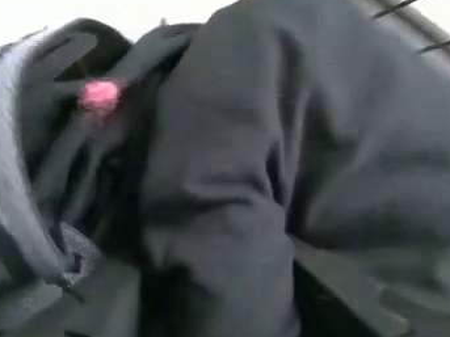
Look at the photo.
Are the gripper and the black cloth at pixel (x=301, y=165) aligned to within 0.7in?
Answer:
no
